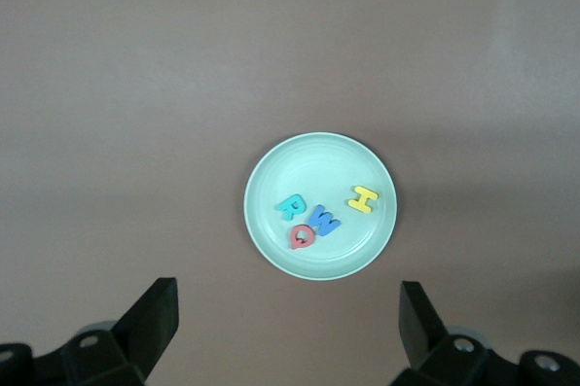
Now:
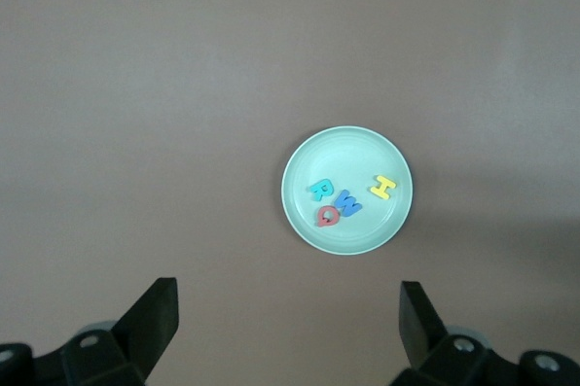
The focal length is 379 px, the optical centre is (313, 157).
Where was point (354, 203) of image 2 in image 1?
[331, 220]
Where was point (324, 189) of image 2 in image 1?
[295, 206]
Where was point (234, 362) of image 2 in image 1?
out of view
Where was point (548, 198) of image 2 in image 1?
[558, 197]
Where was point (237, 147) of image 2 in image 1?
[192, 164]
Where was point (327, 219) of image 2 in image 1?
[301, 239]
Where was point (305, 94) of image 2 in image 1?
[263, 98]
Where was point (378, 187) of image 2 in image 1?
[357, 199]
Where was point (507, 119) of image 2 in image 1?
[504, 108]
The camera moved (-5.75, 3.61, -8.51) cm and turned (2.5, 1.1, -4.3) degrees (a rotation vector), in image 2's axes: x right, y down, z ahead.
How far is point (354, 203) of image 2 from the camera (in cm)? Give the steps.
In image 1: (331, 220)
Lens distortion: small
Without the rotation = (331, 220) rotated by (-2.5, -1.1, 4.3) degrees = (318, 238)
Shift in x = 318 − 354 = -36 px
Pixels from centre = 318 − 313 = 5 px
Depth = (focal length × move right − pixels from centre × move ahead) / shift = (379 × (-5.75) − 5 × (-8.51)) / (-36) = (-2179.25 − (-42.55)) / (-36) = -2136.7 / (-36) = 59.4 cm
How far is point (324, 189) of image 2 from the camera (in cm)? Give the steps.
In image 1: (295, 206)
Lens distortion: small
Without the rotation = (295, 206) rotated by (-2.5, -1.1, 4.3) degrees = (283, 221)
Shift in x = 283 − 324 = -41 px
Pixels from centre = 283 − 313 = -30 px
Depth = (focal length × move right − pixels from centre × move ahead) / shift = (379 × (-5.75) − (-30) × (-8.51)) / (-41) = (-2179.25 − 255.3) / (-41) = -2434.55 / (-41) = 59.4 cm
